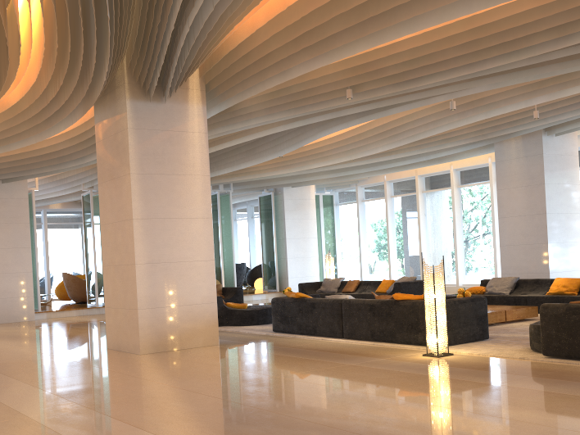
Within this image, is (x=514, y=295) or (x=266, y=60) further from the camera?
(x=514, y=295)

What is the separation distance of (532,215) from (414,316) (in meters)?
7.44

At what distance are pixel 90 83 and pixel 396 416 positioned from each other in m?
7.03

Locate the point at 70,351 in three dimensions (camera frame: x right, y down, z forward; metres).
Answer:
(-3.31, 2.02, 10.84)

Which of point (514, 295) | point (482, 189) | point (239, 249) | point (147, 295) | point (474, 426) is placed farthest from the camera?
point (239, 249)

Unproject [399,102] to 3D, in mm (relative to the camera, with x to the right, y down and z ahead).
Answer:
(1673, -1748, 11266)

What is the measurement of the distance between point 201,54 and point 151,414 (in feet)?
15.7

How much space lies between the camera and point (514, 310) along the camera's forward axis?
11.4 meters

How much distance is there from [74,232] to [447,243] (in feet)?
45.7

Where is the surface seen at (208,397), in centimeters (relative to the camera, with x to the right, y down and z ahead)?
(-73, 161, 641)

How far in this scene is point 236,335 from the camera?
11.9 metres

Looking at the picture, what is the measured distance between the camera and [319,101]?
37.4ft

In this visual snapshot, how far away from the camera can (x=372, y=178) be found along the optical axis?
2340 centimetres

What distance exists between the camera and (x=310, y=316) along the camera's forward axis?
1099 cm

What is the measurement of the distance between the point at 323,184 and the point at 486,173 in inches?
250

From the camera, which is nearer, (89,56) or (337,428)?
(337,428)

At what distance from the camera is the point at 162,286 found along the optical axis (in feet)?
33.3

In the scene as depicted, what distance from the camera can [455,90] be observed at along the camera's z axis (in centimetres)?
1065

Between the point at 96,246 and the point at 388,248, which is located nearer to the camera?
the point at 96,246

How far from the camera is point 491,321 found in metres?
11.0

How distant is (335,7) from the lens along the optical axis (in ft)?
25.8

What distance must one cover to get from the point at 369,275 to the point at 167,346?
568 inches

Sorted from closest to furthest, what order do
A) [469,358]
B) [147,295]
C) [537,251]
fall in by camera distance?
[469,358] → [147,295] → [537,251]
